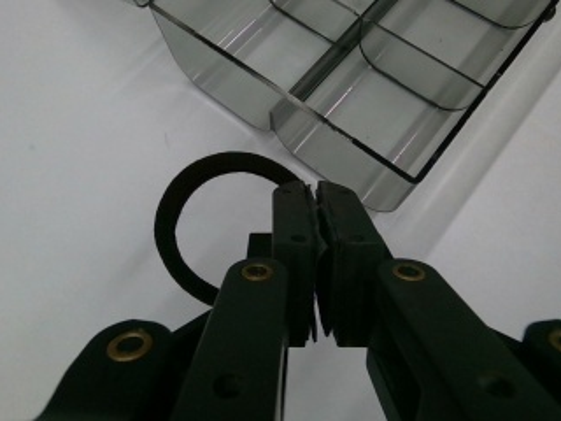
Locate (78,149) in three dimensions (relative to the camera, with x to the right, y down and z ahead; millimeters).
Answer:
(-94, -28, 177)

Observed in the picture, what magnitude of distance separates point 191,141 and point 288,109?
0.197 ft

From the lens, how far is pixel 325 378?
0.142 meters

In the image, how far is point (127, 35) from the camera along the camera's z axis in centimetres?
19.7

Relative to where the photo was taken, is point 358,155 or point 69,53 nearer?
point 358,155

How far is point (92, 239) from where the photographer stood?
16.3 centimetres

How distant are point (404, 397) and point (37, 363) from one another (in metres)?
0.143

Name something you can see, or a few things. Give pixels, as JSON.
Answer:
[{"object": "thin black ring", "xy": [174, 221]}]

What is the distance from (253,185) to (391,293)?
108 millimetres

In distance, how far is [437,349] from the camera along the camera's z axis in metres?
0.055

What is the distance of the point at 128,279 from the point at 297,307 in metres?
0.099

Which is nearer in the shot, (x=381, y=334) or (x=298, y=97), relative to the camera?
(x=381, y=334)

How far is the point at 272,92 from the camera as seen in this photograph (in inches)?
5.19

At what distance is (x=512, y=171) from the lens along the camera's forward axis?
16.6cm

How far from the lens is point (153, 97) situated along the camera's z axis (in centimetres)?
18.4

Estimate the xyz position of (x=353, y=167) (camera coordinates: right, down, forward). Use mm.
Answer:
(26, -15, 137)

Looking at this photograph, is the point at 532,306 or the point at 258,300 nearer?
the point at 258,300

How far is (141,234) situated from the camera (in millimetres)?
163
